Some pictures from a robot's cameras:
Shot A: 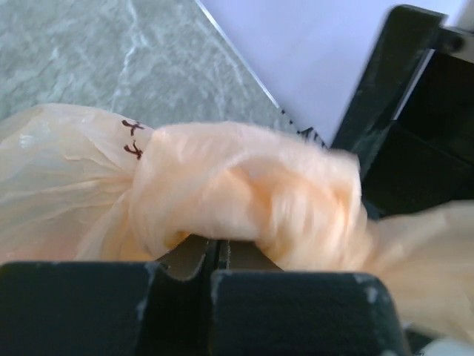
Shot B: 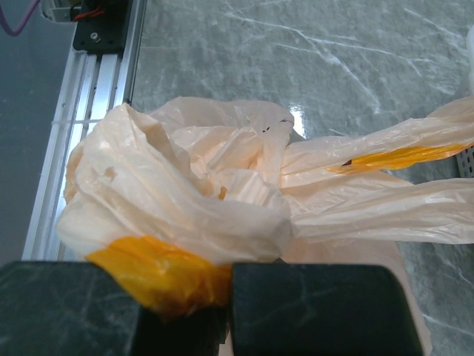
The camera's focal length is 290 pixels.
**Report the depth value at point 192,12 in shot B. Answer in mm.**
416 mm.

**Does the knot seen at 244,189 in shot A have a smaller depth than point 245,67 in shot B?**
Yes.

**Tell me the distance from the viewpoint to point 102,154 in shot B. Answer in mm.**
62 mm.

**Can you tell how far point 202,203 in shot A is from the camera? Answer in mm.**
102 mm.

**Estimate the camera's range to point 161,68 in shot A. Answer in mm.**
382 mm.

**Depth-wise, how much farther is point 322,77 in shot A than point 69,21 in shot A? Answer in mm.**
266 mm.

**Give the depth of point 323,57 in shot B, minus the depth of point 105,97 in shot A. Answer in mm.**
69 mm.

